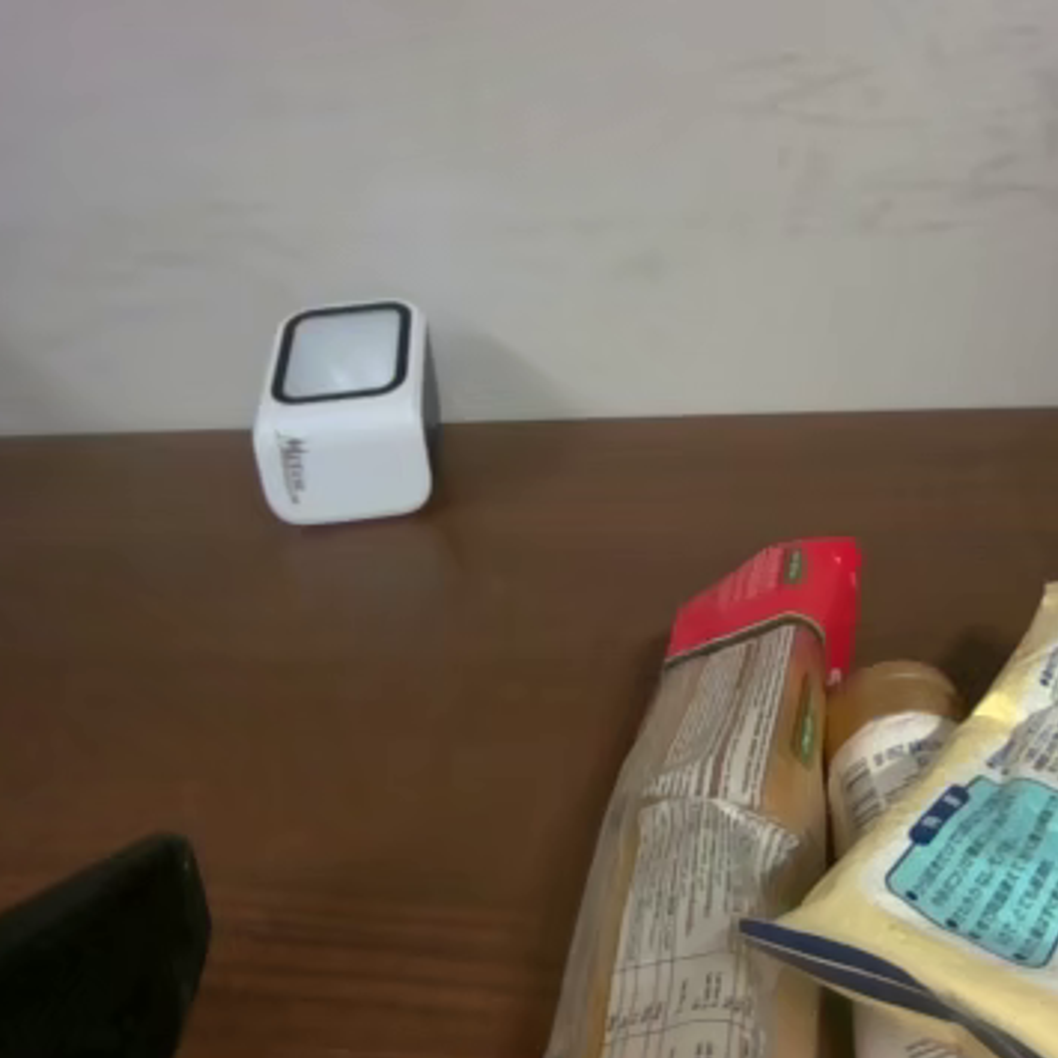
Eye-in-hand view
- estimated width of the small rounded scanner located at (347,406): 9 cm
